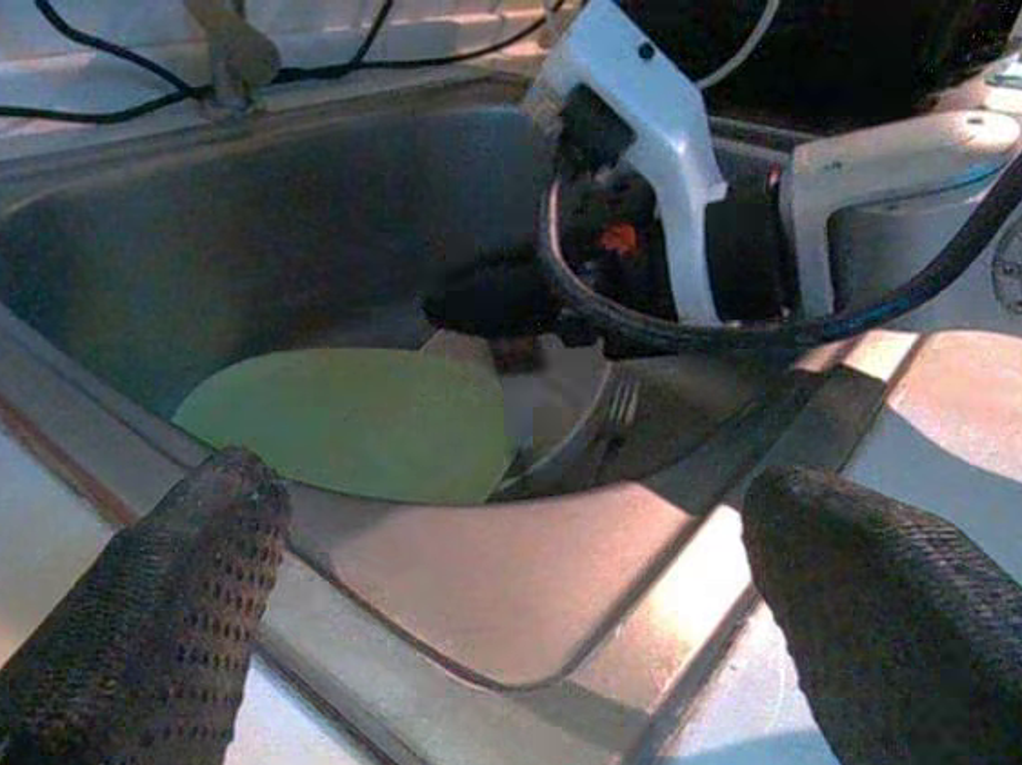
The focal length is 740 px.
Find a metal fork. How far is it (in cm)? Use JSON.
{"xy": [624, 391], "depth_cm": 42.9}
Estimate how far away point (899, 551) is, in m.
0.072
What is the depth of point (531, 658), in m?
0.149
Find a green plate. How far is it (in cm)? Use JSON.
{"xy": [366, 422], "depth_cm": 44.6}
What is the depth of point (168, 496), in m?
0.086
